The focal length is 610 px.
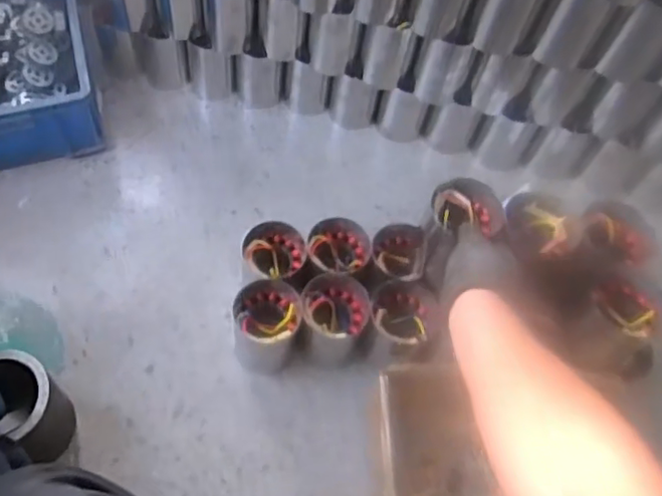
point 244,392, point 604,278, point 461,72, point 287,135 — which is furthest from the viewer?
point 287,135

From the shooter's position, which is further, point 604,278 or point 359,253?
point 359,253

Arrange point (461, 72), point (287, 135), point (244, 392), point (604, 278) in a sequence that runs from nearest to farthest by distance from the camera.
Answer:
point (604, 278) → point (244, 392) → point (461, 72) → point (287, 135)

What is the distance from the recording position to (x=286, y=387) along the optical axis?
2.938 feet

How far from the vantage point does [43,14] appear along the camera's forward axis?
3.293ft

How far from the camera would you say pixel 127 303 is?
3.036 feet

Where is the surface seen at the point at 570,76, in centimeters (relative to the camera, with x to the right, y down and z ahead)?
(35.1, -25.7, 93.0)

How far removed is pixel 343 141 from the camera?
112.8 centimetres

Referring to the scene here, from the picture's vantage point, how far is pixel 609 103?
974 millimetres

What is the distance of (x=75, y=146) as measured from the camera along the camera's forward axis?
3.198 feet

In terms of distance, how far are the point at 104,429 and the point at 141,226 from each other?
322 mm

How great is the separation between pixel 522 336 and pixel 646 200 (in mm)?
670

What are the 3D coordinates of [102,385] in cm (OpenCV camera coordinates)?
(-32.4, 19.2, 85.1)

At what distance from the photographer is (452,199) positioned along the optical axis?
0.793 m

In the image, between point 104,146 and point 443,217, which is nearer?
point 443,217

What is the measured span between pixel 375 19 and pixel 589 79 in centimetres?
32.9

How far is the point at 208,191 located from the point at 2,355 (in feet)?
1.423

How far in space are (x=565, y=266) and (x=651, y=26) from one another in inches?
13.90

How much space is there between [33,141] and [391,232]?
1.919ft

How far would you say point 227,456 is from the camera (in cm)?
83.3

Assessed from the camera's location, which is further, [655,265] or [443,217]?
[655,265]

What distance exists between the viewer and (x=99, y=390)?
2.778 ft

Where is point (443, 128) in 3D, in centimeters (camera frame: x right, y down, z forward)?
(19.4, -21.4, 108.6)
